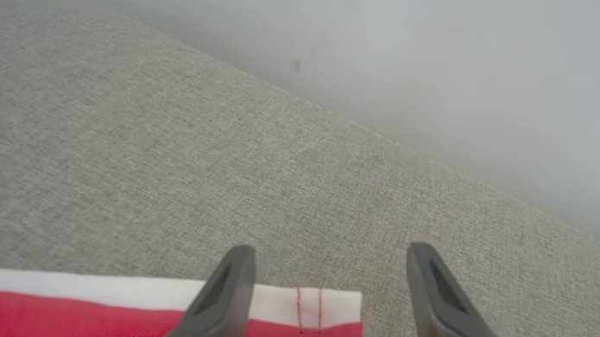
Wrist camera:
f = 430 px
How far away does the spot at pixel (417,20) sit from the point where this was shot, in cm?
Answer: About 28.1 centimeters.
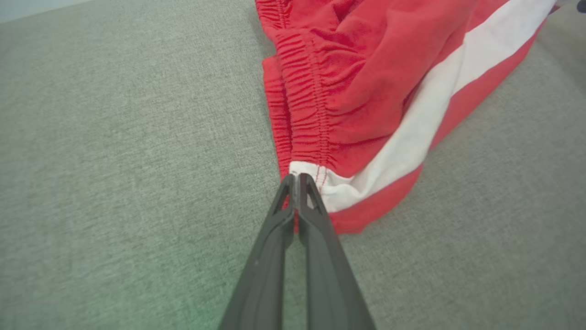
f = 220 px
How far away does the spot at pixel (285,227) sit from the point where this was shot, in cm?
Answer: About 7.8 centimeters.
